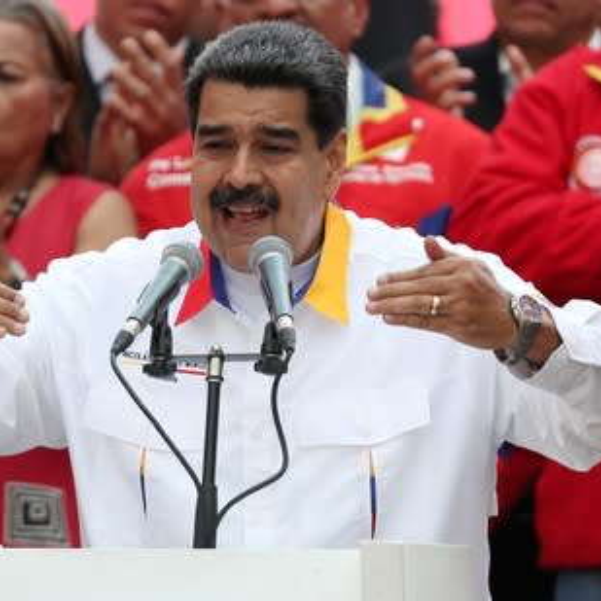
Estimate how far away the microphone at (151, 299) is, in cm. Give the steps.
Opposite edges: (199, 250), (110, 349)
Physical size across the line of sight ≈ 23.7 cm
Size in pixels = √((199 − 110)² + (349 − 250)²) = 133 px
Focal length ≈ 4790 px
Depth = focal length × physical size ÷ size in pixels = 4790 × 23.7 ÷ 133 = 853.6 cm
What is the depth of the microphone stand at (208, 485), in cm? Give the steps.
Opposite edges: (221, 349), (206, 548)
Physical size across the line of sight ≈ 34.8 cm
Size in pixels = √((221 − 206)² + (548 − 349)²) = 200 px
Depth = focal length × physical size ÷ size in pixels = 4790 × 34.8 ÷ 200 = 833.5 cm
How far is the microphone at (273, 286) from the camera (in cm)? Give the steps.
Opposite edges: (277, 236), (282, 350)
Physical size across the line of sight ≈ 20.3 cm
Size in pixels = √((282 − 277)² + (350 − 236)²) = 114 px
Depth = focal length × physical size ÷ size in pixels = 4790 × 20.3 ÷ 114 = 853.0 cm
